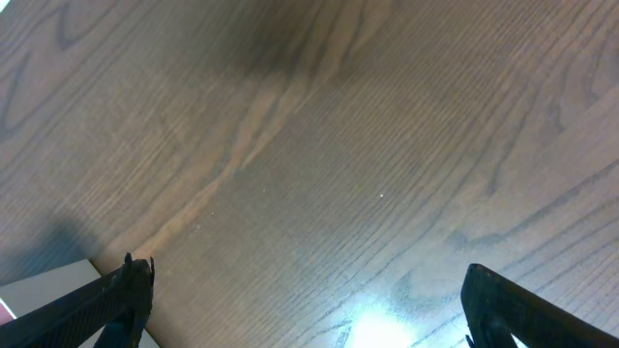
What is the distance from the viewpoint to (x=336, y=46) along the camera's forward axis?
0.300 metres

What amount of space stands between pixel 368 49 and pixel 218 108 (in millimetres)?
159

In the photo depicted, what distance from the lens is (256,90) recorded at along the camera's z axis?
31.4 cm

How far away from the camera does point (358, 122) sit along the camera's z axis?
296 millimetres

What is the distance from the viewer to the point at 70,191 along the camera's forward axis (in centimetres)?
35.4

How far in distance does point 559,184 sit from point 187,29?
1.258ft

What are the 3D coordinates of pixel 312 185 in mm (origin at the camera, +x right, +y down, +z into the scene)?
(6, 12, 304)

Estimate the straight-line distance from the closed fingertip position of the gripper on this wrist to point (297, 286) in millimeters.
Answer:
226

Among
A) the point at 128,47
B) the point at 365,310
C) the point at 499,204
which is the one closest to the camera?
the point at 499,204

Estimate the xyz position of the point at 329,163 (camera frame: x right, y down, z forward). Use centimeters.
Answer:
(2.2, -0.8, 30.1)

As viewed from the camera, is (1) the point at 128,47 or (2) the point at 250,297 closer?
(2) the point at 250,297

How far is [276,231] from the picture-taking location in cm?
31.1

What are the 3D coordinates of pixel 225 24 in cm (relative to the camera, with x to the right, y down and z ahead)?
(-8.3, -15.2, 32.0)

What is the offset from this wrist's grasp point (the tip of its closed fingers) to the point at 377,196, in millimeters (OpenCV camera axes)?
(67, -12, 199)

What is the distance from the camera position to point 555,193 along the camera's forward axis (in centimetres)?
26.7

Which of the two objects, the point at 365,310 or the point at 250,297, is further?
the point at 250,297

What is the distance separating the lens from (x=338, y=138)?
0.300 metres

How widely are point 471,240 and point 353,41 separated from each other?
0.698ft

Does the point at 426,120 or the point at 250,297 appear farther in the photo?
the point at 250,297

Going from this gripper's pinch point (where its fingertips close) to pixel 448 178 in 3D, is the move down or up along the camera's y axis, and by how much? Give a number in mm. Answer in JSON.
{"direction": "up", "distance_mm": 30}

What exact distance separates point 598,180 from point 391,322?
215 mm

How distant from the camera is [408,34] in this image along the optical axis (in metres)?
0.288

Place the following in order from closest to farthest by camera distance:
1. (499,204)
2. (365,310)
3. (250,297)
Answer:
(499,204), (365,310), (250,297)

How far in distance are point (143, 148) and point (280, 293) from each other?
0.693 feet

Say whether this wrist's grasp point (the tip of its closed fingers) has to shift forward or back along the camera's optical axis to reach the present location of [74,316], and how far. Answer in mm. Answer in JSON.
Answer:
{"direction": "back", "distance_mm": 30}

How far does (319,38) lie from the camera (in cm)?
30.3

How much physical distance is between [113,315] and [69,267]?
323mm
